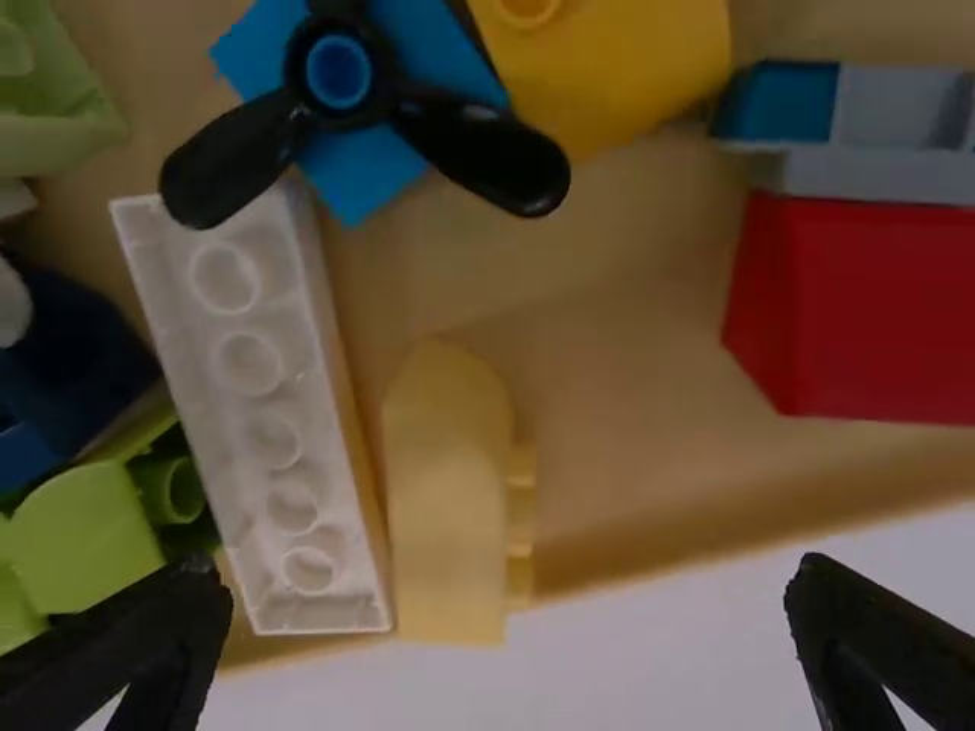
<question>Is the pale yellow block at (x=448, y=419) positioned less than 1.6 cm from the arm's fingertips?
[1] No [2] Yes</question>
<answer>1</answer>
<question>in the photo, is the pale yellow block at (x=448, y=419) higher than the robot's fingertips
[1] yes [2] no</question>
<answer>1</answer>
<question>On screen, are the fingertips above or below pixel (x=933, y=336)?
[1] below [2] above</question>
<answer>1</answer>
